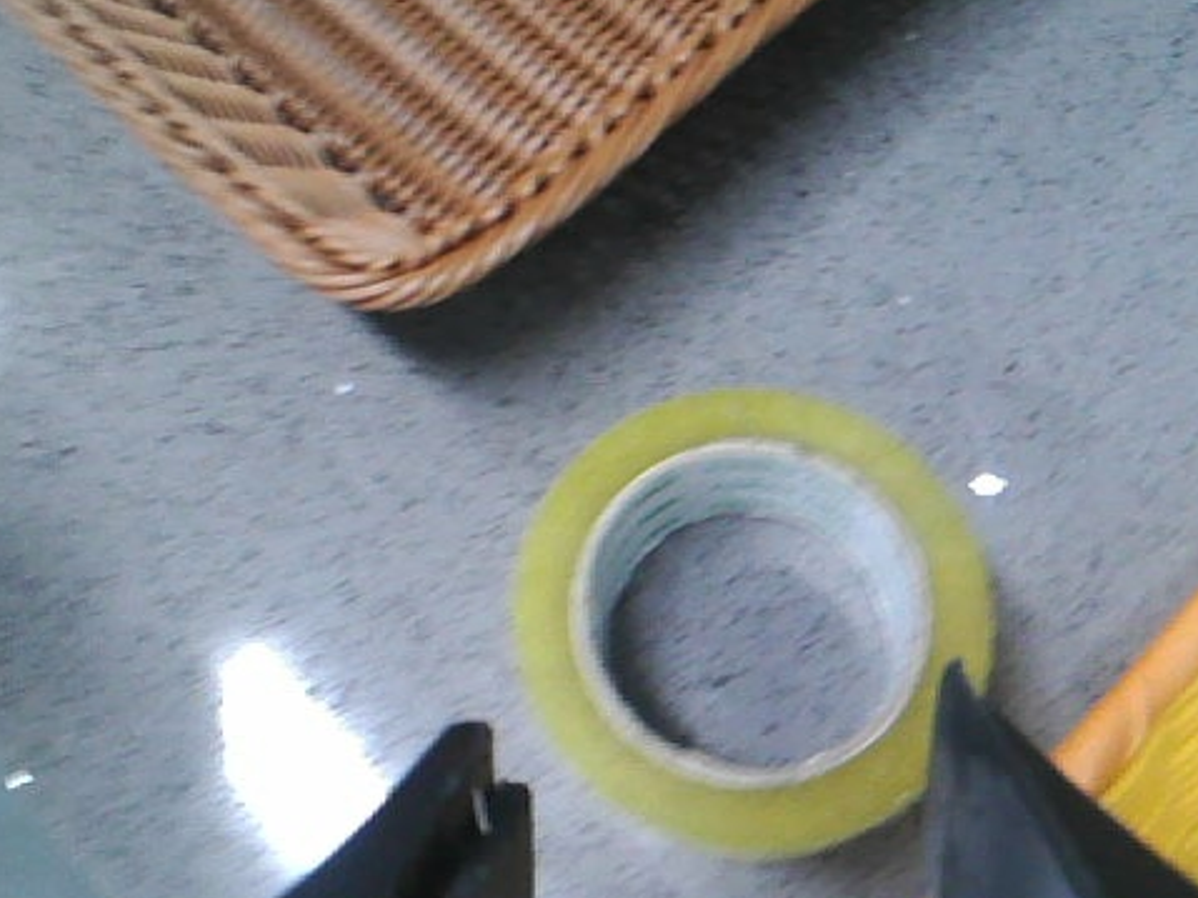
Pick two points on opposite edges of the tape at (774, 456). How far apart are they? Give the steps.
True size ≈ 10.6 cm
Opposite edges: (637, 814), (861, 419)
Size in pixels = √((861 - 637)² + (814 - 419)²) = 454 px
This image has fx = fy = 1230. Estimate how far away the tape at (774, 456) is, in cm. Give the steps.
Depth = focal length · true size / size in pixels = 1230 · 10.6 / 454 = 28.7 cm
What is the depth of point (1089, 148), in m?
0.379
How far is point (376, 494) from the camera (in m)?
0.344
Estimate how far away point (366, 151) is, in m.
0.367
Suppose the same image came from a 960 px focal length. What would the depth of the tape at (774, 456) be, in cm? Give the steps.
Depth = focal length · true size / size in pixels = 960 · 10.6 / 454 = 22.4 cm
